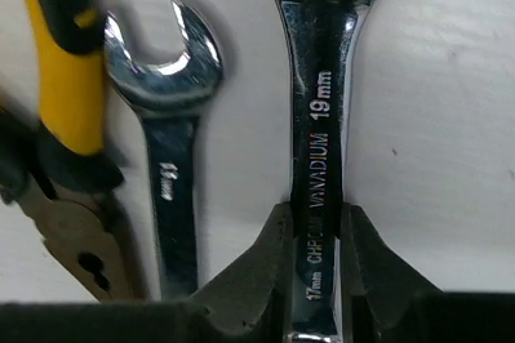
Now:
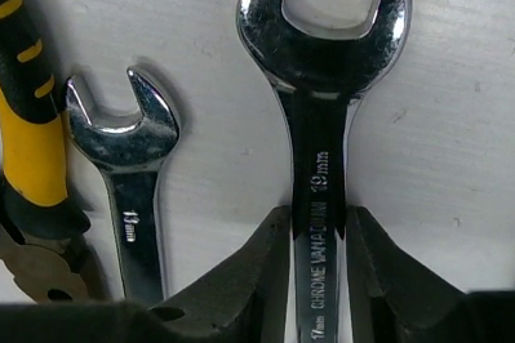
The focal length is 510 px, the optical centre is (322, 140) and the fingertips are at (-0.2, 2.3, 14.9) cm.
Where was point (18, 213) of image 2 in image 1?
[51, 163]
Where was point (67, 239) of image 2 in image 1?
[101, 194]
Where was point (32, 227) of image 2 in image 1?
[66, 179]
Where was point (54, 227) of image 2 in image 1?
[89, 180]
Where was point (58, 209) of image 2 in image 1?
[93, 159]
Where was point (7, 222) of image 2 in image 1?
[39, 173]
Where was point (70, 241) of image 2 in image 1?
[104, 198]
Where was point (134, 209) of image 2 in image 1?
[172, 161]
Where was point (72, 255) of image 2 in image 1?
[105, 214]
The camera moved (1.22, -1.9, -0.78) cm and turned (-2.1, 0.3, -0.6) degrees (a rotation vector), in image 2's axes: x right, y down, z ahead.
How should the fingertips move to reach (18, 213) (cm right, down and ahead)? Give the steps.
In image 1: (51, 163)
Lens distortion: small
Corrected for the turn = (51, 163) rotated by (2.1, -0.3, 0.6) degrees = (48, 141)
Parallax in y = 141 - 213 = -72 px
Pixels from centre = 141 - 140 = 1 px
Depth = (focal length * move down - pixels from centre * move ahead) / parallax = (510 * (-1.9) - 1 * (-0.78)) / (-72) = (-969 - (-0.78)) / (-72) = -968.22 / (-72) = 13.4 cm
Right of the camera = (x - centre x) * depth / focal length = (18 - 322) * 13.4 / 510 = -8.0 cm
Down from the camera = (y - centre y) * depth / focal length = (213 - 140) * 13.4 / 510 = 1.9 cm
Offset = (right, down, depth) - fingertips = (-8.0, 1.9, 13.4) - (-0.2, 2.3, 14.9) = (-7.8, -0.4, -1.5) cm
Is that point where the fingertips would close? no
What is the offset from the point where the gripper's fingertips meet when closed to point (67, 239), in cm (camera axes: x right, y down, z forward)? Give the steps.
In image 1: (101, 194)
Lens distortion: small
Corrected for the turn = (101, 194) rotated by (2.1, -0.3, 0.6) degrees = (98, 173)
Parallax in y = 173 - 239 = -66 px
Pixels from centre = 173 - 140 = 33 px
Depth = (focal length * move down - pixels from centre * move ahead) / parallax = (510 * (-1.9) - 33 * (-0.78)) / (-66) = (-969 - (-25.74)) / (-66) = -943.26 / (-66) = 14.3 cm
Right of the camera = (x - centre x) * depth / focal length = (67 - 322) * 14.3 / 510 = -7.2 cm
Down from the camera = (y - centre y) * depth / focal length = (239 - 140) * 14.3 / 510 = 2.8 cm
Offset = (right, down, depth) - fingertips = (-7.2, 2.8, 14.3) - (-0.2, 2.3, 14.9) = (-7.0, 0.5, -0.6) cm
Is that point where the fingertips would close? no
